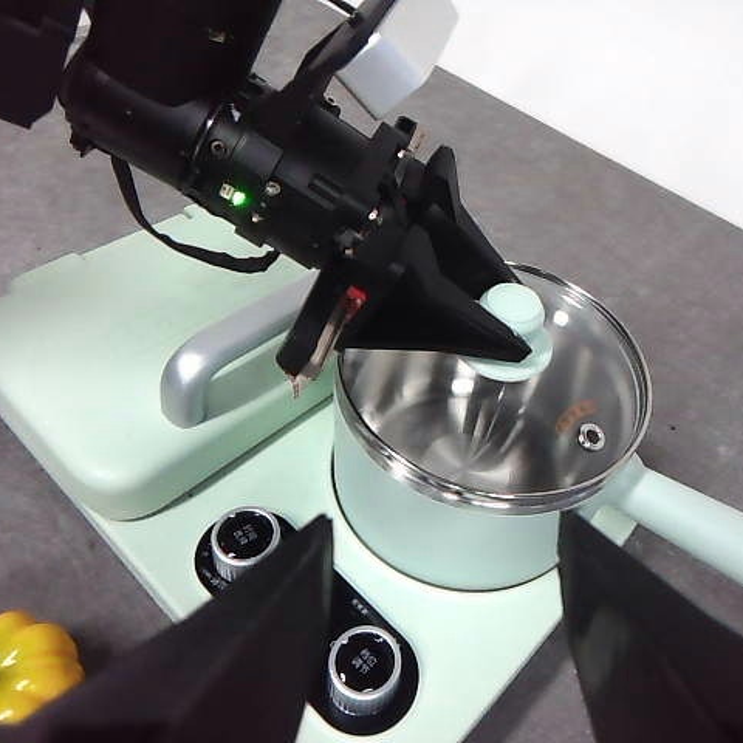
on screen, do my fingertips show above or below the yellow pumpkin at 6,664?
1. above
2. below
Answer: 1. above
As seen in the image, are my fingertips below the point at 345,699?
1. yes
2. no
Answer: 2. no
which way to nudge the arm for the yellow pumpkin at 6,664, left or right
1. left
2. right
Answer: 1. left
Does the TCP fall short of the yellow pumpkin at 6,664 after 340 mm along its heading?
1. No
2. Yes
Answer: 1. No
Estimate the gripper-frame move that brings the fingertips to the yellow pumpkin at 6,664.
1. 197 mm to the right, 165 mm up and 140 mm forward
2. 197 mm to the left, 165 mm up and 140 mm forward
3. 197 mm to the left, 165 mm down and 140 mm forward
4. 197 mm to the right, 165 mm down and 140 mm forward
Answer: 3. 197 mm to the left, 165 mm down and 140 mm forward
